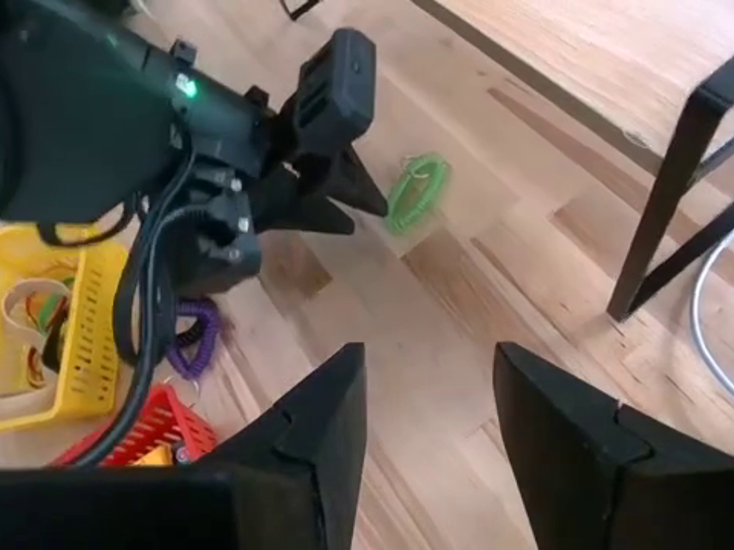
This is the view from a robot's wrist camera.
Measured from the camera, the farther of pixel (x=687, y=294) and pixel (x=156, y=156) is pixel (x=687, y=294).
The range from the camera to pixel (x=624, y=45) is 18.0 cm.
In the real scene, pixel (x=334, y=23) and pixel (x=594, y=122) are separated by 35.3 cm, point to point.
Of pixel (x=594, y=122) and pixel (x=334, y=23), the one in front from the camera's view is pixel (x=594, y=122).
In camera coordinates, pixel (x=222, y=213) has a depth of 22.6 cm.
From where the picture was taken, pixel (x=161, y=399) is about 29.1 cm away.
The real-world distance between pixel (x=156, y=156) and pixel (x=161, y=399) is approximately 15.1 cm.
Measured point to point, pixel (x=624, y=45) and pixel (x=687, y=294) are 16.2 cm apart.
